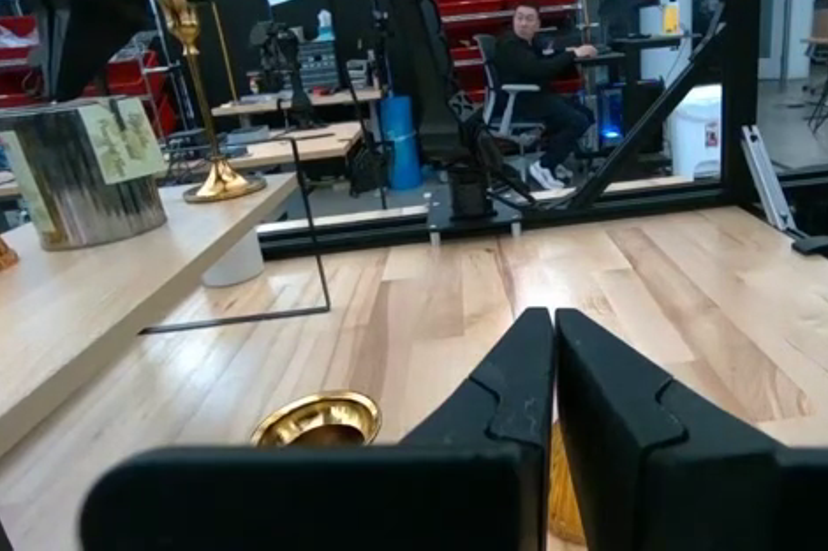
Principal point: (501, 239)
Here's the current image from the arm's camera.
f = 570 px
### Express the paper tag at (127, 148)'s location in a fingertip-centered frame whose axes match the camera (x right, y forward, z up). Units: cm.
(-26.8, 28.0, 8.2)

